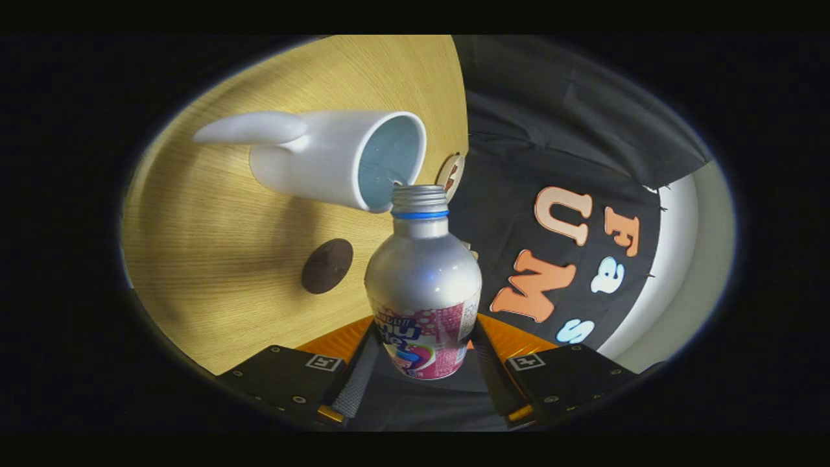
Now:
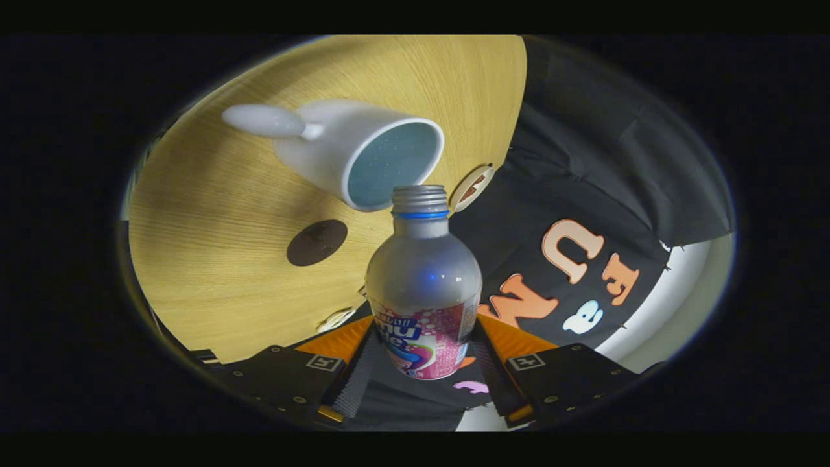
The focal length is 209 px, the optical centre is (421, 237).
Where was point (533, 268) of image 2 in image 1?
[537, 240]
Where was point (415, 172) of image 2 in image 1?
[406, 169]
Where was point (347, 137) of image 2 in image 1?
[344, 140]
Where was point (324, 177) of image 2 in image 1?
[327, 186]
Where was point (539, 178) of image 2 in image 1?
[506, 153]
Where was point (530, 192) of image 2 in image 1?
[503, 168]
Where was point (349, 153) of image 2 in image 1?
[352, 153]
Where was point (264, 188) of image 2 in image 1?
[259, 220]
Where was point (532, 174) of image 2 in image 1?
[498, 152]
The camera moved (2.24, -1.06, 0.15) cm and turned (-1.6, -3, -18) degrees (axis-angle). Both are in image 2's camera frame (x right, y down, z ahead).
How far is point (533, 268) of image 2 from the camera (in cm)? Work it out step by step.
Match in image 1: (537, 240)
Lens distortion: too large to triangulate
Depth ≈ 72.2 cm
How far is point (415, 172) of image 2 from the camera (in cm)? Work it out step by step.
Match in image 1: (406, 169)
Lens distortion: too large to triangulate
Depth ≈ 16.5 cm
